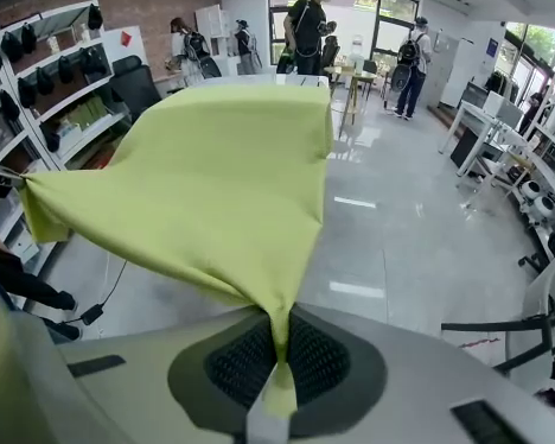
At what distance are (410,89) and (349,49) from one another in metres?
3.157

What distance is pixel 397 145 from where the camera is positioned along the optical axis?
2.710 metres

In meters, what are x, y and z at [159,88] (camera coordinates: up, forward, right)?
(2.663, 2.804, -2.393)

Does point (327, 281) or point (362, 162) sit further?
point (362, 162)

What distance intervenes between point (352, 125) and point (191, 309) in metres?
3.834

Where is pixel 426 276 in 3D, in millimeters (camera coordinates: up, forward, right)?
(-479, 1300, 1286)

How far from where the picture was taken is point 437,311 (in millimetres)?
1103

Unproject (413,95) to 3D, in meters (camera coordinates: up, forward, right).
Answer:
(2.780, 2.975, 3.009)

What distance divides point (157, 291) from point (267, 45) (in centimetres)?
794.9

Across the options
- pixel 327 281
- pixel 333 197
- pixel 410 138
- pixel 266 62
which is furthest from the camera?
pixel 266 62

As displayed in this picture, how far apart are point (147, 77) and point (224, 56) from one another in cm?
417.8

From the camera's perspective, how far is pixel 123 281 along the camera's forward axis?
1.343 meters

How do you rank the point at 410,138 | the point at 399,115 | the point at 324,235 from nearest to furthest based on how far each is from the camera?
the point at 324,235, the point at 410,138, the point at 399,115

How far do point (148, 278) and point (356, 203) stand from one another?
83.87 inches

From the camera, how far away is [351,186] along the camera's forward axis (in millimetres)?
2015

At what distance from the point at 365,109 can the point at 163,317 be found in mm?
5381

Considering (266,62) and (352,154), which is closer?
(352,154)

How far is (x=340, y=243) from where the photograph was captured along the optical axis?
1.549m

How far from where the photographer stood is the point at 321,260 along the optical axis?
1466mm

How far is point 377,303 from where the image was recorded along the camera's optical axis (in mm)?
1217

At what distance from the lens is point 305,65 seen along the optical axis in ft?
7.450

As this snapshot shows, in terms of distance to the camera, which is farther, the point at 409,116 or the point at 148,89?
the point at 409,116

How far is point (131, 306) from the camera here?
121.5 centimetres
